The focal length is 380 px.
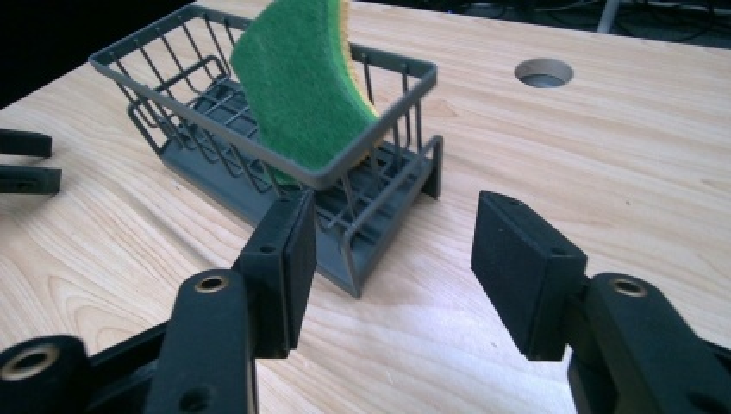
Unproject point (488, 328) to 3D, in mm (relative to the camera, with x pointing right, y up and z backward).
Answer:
(67, -66, -203)

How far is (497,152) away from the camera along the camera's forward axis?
0.286 meters

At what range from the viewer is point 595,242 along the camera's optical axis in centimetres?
22.6

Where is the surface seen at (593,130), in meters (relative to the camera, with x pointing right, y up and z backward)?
(0.176, 0.059, -0.286)

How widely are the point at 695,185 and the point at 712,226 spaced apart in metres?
0.033

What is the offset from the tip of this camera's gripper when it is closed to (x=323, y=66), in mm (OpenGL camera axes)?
(-30, 78, -77)

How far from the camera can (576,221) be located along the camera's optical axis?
0.237 meters

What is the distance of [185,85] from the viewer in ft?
1.396

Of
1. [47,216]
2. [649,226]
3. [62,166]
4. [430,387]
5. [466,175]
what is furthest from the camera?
[62,166]

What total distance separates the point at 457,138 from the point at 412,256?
0.379 feet

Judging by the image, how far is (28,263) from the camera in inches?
11.37

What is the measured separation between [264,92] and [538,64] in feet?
0.911

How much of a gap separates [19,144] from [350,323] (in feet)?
1.213

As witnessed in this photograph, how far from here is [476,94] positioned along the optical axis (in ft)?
1.104

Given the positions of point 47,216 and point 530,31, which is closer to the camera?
point 47,216

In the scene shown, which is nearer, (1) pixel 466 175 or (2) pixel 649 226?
(2) pixel 649 226

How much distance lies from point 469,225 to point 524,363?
3.52 inches

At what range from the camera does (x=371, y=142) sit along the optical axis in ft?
0.552

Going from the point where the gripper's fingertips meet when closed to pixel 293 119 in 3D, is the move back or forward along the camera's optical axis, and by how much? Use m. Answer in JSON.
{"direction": "forward", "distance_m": 0.092}

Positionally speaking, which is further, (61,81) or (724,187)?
(61,81)

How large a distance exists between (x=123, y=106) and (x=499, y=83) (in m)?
0.404

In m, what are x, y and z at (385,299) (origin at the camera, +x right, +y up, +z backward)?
(0.012, -0.055, -0.223)

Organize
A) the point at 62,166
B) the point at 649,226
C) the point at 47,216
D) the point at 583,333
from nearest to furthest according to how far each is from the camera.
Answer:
the point at 583,333, the point at 649,226, the point at 47,216, the point at 62,166

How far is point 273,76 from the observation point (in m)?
0.207

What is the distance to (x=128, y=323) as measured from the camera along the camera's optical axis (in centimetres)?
24.1

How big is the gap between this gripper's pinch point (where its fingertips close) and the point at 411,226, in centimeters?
14.3

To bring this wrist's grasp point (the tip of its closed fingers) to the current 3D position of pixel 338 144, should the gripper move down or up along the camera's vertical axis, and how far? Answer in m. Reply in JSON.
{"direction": "up", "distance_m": 0.039}
